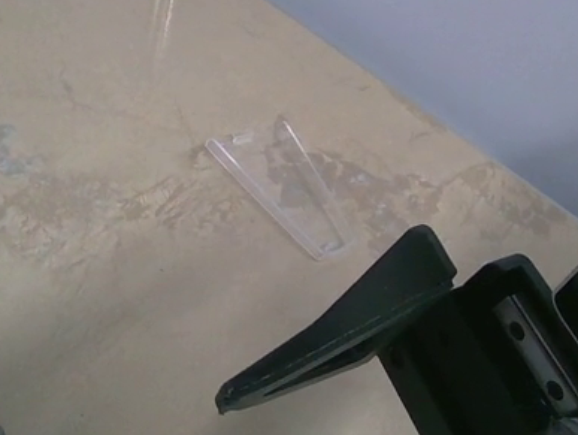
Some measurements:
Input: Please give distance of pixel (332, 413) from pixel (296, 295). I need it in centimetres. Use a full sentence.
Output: The vector from pixel (332, 413) to pixel (296, 295) has a length of 9.0 centimeters.
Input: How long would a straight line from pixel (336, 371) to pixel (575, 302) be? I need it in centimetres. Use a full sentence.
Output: Measured point to point, pixel (336, 371) and pixel (575, 302) are 8.7 centimeters apart.
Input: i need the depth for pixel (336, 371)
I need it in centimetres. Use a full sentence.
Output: Pixel (336, 371) has a depth from the camera of 20.0 centimeters.
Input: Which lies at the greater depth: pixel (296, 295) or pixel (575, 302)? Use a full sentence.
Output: Depth comparison of pixel (296, 295) and pixel (575, 302): the farther is pixel (296, 295).
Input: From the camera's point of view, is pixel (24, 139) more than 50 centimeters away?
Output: No
